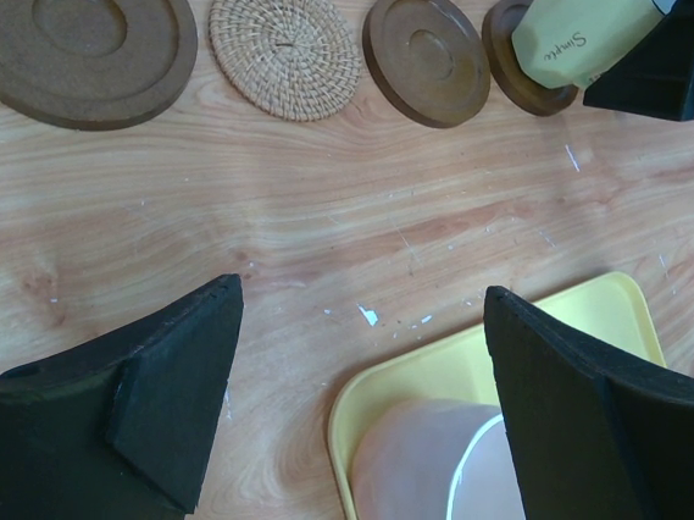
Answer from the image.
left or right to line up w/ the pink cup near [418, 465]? right
